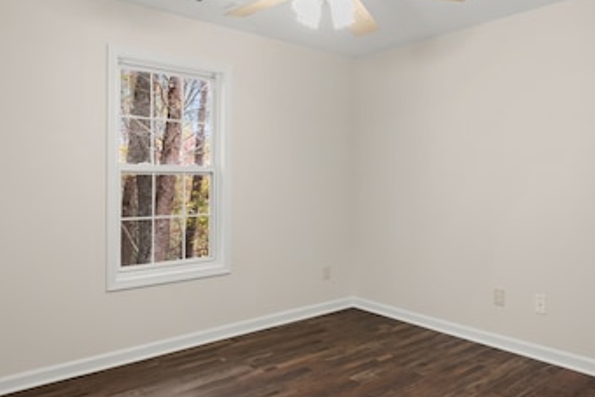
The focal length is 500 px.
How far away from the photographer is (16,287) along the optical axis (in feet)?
10.2

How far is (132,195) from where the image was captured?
3.67m

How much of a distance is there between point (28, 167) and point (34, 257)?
0.55m

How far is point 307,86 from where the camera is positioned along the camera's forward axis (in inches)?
173

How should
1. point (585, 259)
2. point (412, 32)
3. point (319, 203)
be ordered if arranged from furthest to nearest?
point (319, 203), point (412, 32), point (585, 259)

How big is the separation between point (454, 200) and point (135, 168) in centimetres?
242

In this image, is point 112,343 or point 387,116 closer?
point 112,343

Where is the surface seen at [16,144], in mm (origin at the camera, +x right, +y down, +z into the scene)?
(-1636, -328, 3068)

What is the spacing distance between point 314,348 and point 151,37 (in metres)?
2.50

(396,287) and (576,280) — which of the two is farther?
(396,287)

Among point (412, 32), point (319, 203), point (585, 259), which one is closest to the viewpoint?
point (585, 259)

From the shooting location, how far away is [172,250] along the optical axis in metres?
3.89

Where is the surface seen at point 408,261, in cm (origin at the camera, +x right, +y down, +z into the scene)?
(98, 54, 429)

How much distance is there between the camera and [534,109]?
332 cm

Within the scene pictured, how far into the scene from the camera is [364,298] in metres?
4.73

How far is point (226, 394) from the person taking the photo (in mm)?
2958

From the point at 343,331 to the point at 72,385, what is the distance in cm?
194

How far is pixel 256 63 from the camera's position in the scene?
4.08 meters

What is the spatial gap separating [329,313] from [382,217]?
3.29 feet

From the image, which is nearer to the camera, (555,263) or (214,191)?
(555,263)

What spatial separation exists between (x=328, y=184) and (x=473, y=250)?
4.82 ft

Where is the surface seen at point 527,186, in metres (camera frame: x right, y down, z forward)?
(1.63, -0.09, 3.38)

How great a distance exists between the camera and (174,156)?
385 centimetres
